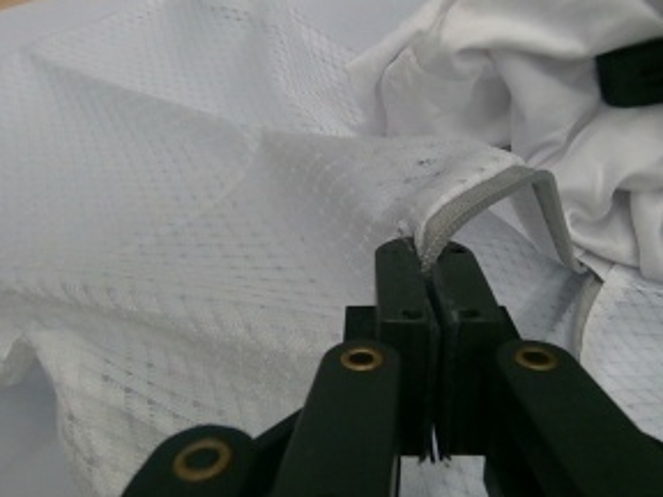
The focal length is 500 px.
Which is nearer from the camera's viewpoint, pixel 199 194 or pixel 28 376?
pixel 28 376

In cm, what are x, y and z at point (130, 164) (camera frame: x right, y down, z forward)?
(-9.6, -4.0, 24.7)

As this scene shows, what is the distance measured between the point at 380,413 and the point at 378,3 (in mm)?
357

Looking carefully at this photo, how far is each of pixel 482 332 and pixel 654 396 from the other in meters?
0.153

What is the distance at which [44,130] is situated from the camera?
26.1 centimetres

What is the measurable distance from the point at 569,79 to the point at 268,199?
0.134 meters

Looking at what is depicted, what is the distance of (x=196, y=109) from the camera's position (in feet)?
0.901

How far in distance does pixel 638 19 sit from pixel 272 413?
0.187 meters

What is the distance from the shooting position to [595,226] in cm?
20.0

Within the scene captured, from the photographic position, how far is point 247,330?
179 millimetres

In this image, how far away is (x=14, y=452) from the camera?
0.547 ft

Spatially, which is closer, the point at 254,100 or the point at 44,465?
the point at 44,465

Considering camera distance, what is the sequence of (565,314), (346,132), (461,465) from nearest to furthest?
(461,465), (565,314), (346,132)

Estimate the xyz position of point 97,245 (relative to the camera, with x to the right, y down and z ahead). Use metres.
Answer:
(-0.098, -0.001, 0.217)

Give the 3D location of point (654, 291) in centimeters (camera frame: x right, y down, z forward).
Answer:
(13.3, 1.8, 19.5)

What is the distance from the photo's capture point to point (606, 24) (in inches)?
6.69

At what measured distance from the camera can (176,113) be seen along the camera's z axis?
27.1 cm

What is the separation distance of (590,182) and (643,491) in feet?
0.564

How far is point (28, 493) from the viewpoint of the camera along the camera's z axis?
6.28 inches

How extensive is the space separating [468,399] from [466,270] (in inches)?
1.01

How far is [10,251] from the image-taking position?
213mm

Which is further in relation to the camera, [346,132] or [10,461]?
[346,132]

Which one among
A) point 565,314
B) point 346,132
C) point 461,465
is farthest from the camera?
point 346,132
